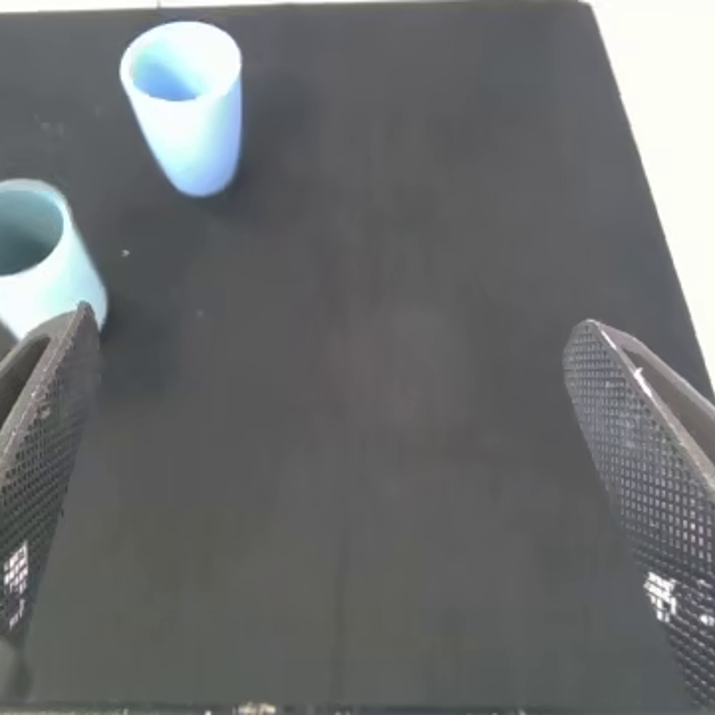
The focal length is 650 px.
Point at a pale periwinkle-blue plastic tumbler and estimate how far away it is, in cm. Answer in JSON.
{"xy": [183, 60], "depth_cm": 44.6}
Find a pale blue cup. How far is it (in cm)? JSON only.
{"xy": [46, 265], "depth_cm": 35.0}
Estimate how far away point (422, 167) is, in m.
0.505
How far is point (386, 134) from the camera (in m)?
0.522
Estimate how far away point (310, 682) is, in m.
0.352
